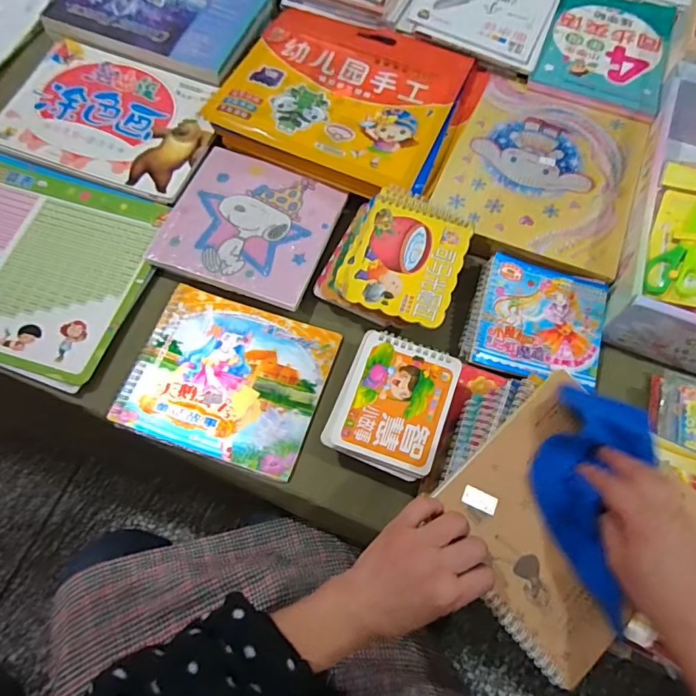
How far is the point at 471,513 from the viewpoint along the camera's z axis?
0.420 meters

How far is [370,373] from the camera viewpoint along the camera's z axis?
517mm

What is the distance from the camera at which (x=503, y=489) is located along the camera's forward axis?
43.2 cm

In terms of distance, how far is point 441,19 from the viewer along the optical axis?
73.3 cm

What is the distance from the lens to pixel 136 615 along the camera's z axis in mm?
476

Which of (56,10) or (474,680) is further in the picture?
(474,680)

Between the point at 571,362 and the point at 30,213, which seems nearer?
the point at 571,362

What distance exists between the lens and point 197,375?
1.881 ft

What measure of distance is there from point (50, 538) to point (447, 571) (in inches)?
37.85

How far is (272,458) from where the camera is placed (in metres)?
0.533

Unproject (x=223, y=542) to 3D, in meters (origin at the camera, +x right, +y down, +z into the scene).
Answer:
(-0.141, 0.223, 0.554)

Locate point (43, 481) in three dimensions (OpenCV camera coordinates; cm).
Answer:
(-64.0, 28.3, 104.4)

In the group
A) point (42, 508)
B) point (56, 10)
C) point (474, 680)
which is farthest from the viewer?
point (42, 508)

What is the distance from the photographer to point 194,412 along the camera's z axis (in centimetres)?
55.2

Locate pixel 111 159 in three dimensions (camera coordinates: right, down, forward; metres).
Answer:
(-0.315, -0.250, 0.678)

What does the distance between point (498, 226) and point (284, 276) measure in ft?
0.891

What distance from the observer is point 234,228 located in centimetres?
62.8

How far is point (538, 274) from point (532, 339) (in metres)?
0.084

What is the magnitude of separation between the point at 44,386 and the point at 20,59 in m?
0.540

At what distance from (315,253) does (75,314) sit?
0.294 meters

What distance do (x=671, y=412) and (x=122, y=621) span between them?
2.006 ft

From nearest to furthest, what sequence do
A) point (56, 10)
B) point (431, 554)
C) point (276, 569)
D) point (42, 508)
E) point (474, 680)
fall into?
point (431, 554)
point (276, 569)
point (56, 10)
point (474, 680)
point (42, 508)
